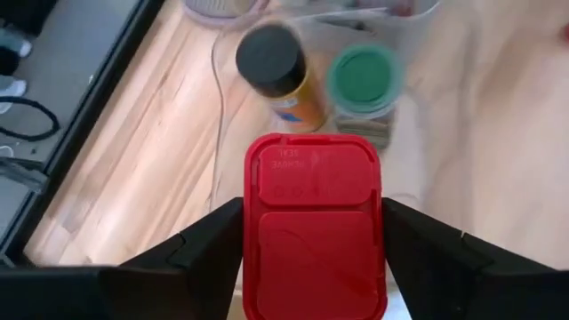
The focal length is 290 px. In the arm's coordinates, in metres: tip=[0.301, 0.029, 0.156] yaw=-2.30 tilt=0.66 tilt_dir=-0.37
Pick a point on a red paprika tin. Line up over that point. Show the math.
Red paprika tin: at (312, 222)
Spot straight below the gripper: (313, 212)
Error right in the image ≈ 0.003 m
Error up in the image ≈ -0.004 m
Image right, in the arm's axes = (cos(yaw), sin(yaw)) = (cos(-2.30), sin(-2.30)) = (-0.666, -0.746)
Image up, in the arm's axes = (-sin(yaw), cos(yaw)) = (0.746, -0.666)
Move = error right × image right + error up × image up = 0.003 × (-0.666, -0.746) + (-0.004) × (0.746, -0.666) = (-0.005, 0.000) m
Target = tip + move = (0.301, 0.029) + (-0.005, 0.000) = (0.296, 0.029) m
Length of the move = √((-0.005)² + 0.000²) = 0.005 m
Lined up before the move (within 0.02 m)? 0.005 < 0.02, so yes
